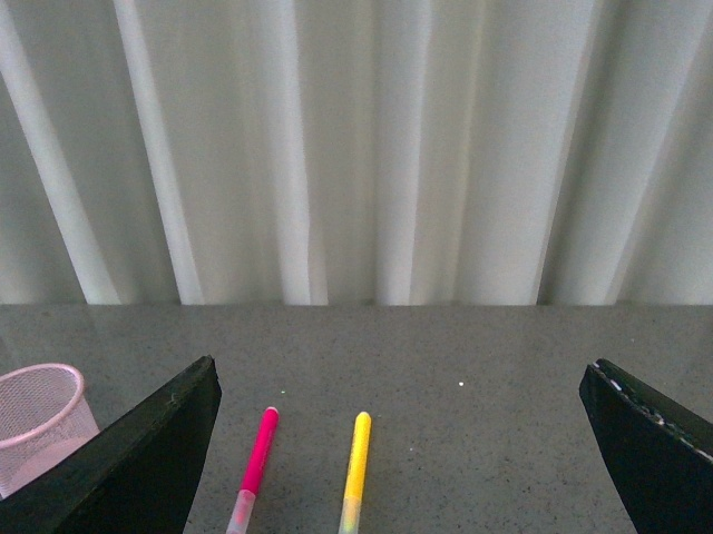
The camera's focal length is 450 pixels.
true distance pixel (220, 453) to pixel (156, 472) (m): 0.382
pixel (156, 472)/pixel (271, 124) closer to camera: pixel (156, 472)
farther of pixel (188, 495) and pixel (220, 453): pixel (220, 453)
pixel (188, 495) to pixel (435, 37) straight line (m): 0.493
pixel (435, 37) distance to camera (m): 0.466
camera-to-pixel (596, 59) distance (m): 0.487
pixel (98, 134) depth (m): 0.554
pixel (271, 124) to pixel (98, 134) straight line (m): 0.223
